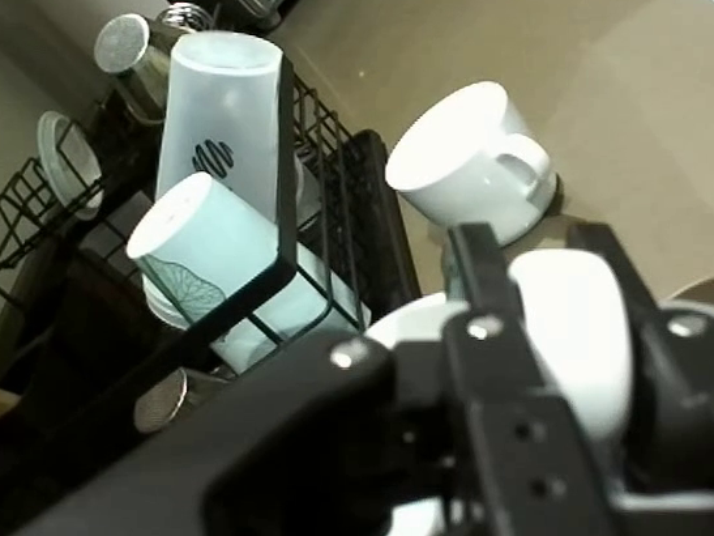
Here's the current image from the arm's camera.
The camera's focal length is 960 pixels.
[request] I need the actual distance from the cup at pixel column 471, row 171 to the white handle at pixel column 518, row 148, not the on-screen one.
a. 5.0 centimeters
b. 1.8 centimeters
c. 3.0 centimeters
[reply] c. 3.0 centimeters
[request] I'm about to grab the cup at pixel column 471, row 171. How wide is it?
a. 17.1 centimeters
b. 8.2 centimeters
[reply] b. 8.2 centimeters
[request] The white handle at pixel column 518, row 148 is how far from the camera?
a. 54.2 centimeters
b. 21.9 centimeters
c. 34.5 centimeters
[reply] a. 54.2 centimeters
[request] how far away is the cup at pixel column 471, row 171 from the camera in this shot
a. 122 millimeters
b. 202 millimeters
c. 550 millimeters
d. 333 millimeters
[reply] c. 550 millimeters
